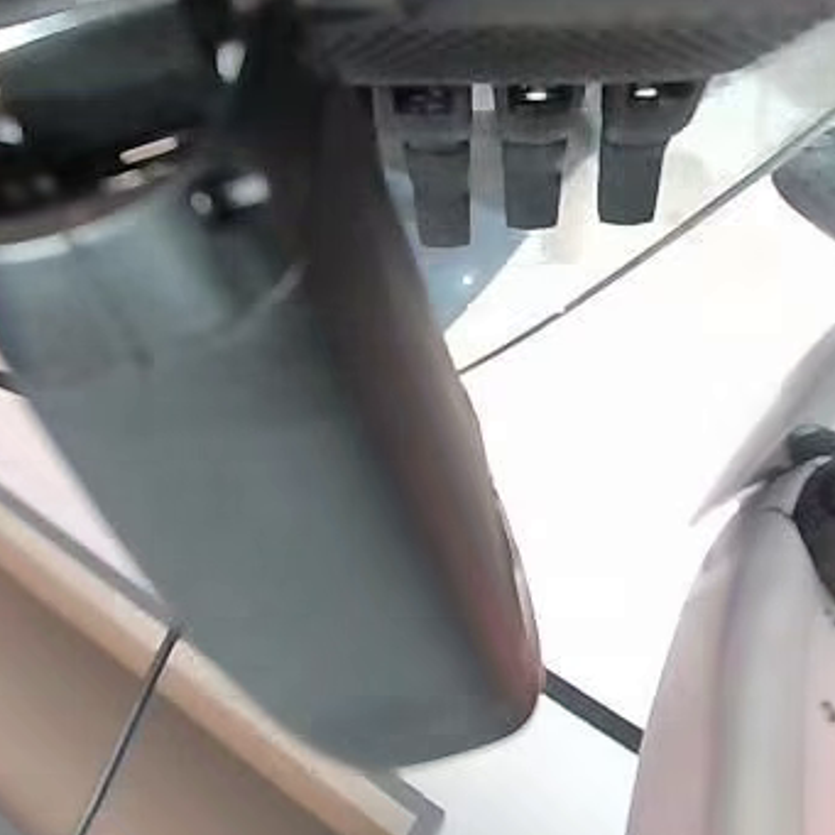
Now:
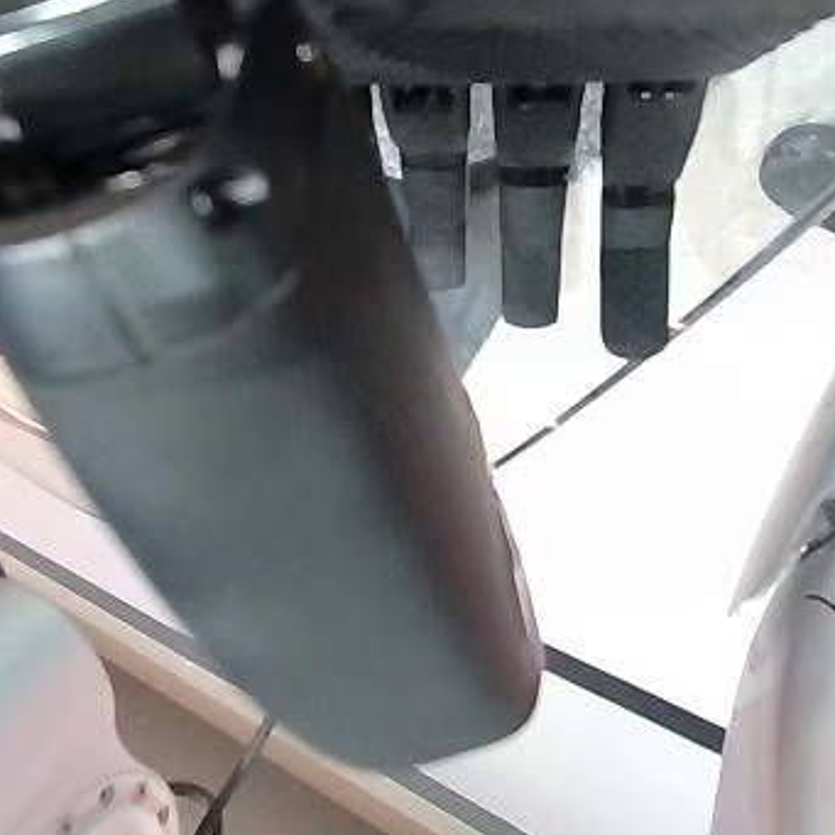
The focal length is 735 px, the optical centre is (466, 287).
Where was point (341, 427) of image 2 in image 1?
on the gripper
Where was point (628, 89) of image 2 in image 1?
on the gripper
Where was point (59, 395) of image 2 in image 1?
on the gripper
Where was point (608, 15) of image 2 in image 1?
on the gripper
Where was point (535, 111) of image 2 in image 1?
on the gripper
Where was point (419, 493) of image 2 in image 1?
on the gripper
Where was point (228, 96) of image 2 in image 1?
on the gripper
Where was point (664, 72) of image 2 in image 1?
on the gripper
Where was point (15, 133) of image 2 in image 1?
on the gripper
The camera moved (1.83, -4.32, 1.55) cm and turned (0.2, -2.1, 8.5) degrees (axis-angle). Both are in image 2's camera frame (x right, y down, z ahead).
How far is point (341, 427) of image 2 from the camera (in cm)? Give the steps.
Same point in image 1: it moves with the camera, so can't triangulate
Estimated depth ~ 6.1 cm
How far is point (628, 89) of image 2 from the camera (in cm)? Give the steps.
Same point in image 1: it moves with the camera, so can't triangulate
Estimated depth ~ 11.2 cm
